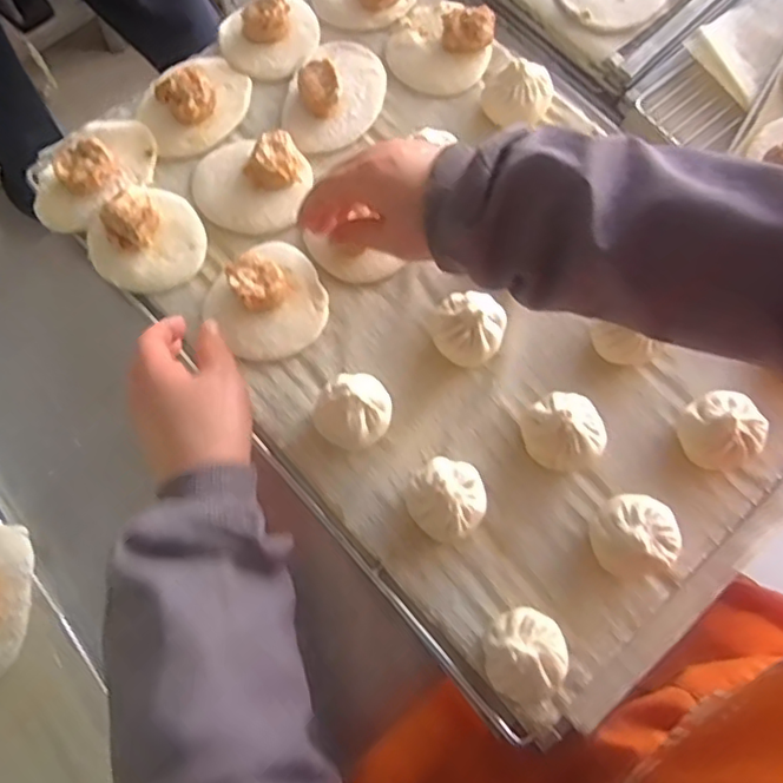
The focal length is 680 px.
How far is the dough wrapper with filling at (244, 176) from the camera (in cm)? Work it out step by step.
Edges: (190, 182), (313, 182)
Real size: about 9.9 cm
Apparent size = 313 - 190 = 123 px
Distance = focal length * real size / apparent size = 680 * 9.9 / 123 = 54.7 cm
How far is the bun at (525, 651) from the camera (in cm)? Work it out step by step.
Edges: (524, 606), (524, 707)
Real size: about 6.6 cm
Apparent size = 707 - 606 = 101 px
Distance = focal length * real size / apparent size = 680 * 6.6 / 101 = 44.4 cm
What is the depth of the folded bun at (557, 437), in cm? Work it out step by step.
Edges: (520, 433), (607, 433)
Real size: about 6.3 cm
Apparent size = 607 - 520 = 87 px
Distance = focal length * real size / apparent size = 680 * 6.3 / 87 = 49.2 cm
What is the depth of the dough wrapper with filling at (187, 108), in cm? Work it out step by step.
Edges: (157, 147), (251, 80)
Real size: about 9.9 cm
Apparent size = sqrt((251 - 157)^2 + (147 - 80)^2) = 115 px
Distance = focal length * real size / apparent size = 680 * 9.9 / 115 = 58.5 cm
